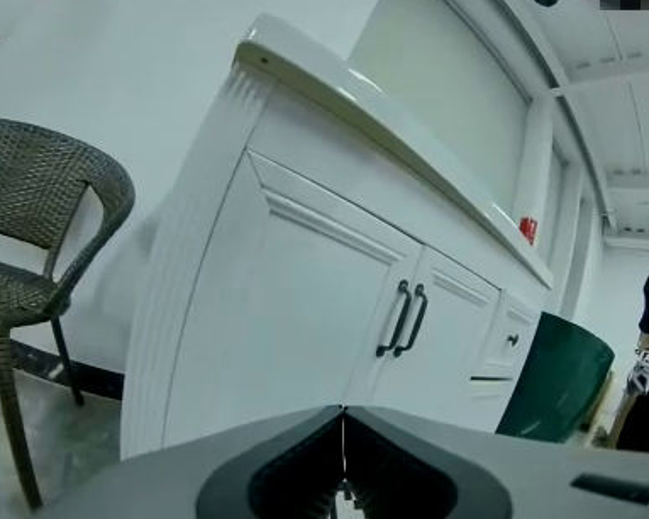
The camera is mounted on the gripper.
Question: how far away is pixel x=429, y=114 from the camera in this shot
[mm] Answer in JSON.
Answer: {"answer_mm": 1176}

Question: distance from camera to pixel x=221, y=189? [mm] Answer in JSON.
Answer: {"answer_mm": 257}

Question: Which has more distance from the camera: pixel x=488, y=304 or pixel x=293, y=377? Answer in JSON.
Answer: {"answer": "pixel x=488, y=304"}

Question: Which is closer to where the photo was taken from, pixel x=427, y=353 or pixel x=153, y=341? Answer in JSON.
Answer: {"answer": "pixel x=153, y=341"}

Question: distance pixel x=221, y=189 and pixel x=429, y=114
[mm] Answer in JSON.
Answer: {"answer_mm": 1312}

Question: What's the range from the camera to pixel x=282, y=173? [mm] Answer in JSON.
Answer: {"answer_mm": 282}

